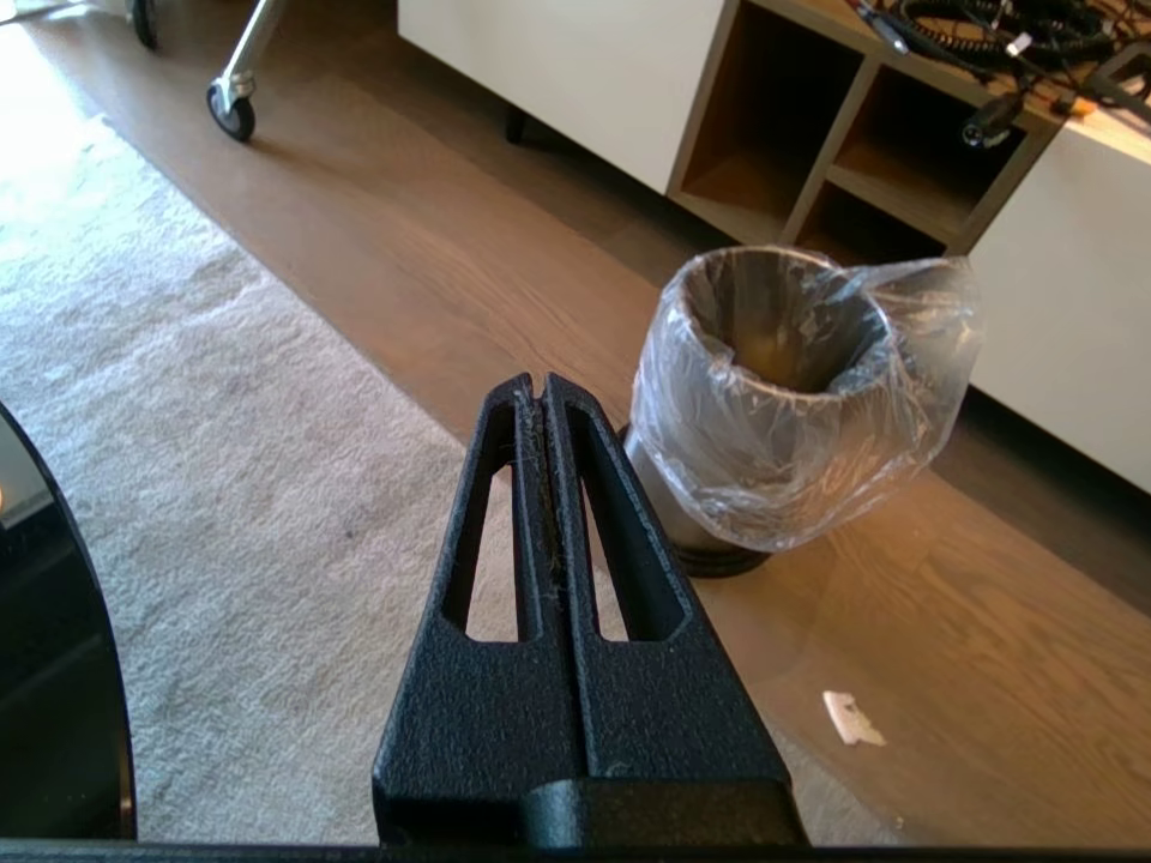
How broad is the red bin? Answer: I can't see the red bin here.
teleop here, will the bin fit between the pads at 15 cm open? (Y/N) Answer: N.
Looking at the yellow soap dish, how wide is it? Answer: I don't see the yellow soap dish anywhere in the frame.
